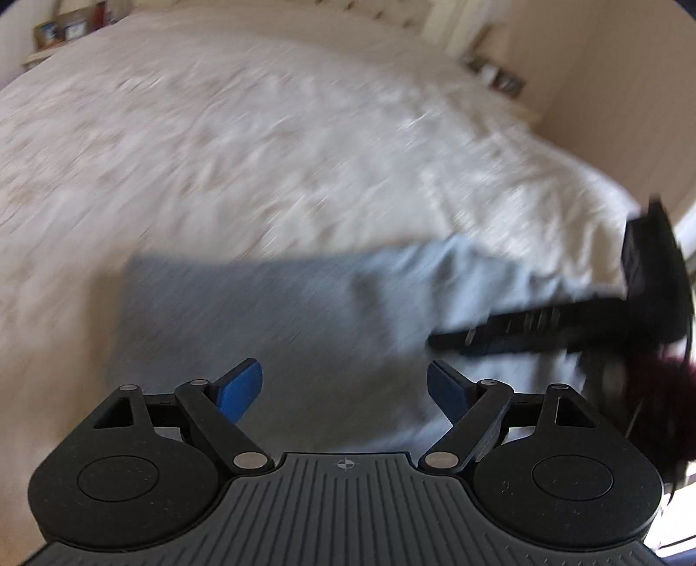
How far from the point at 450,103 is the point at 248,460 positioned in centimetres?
96.2

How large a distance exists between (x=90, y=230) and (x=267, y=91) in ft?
1.383

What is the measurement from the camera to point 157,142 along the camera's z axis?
33.6cm

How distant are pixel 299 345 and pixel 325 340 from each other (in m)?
0.021

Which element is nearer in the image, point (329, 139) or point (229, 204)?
point (229, 204)

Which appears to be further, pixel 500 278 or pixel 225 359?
pixel 500 278

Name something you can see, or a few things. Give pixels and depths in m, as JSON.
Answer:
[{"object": "white bedspread", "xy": [217, 152], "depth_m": 0.351}, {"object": "grey pants", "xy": [304, 314], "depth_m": 0.250}]

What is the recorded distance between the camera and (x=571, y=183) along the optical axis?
0.523 metres

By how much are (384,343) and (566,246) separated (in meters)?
0.417

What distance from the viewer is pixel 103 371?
17.4 centimetres

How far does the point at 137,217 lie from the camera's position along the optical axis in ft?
0.857

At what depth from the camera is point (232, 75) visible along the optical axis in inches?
20.71

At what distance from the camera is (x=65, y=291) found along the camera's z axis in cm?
19.4

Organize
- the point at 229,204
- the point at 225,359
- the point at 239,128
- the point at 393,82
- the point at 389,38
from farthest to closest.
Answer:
the point at 389,38
the point at 393,82
the point at 239,128
the point at 229,204
the point at 225,359

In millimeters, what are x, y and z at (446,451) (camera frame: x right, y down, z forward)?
(23, 36, 63)

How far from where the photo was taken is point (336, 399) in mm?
215

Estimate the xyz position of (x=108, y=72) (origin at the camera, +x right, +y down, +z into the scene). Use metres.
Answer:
(-0.521, -0.488, 0.446)

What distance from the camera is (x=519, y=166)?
0.579 m
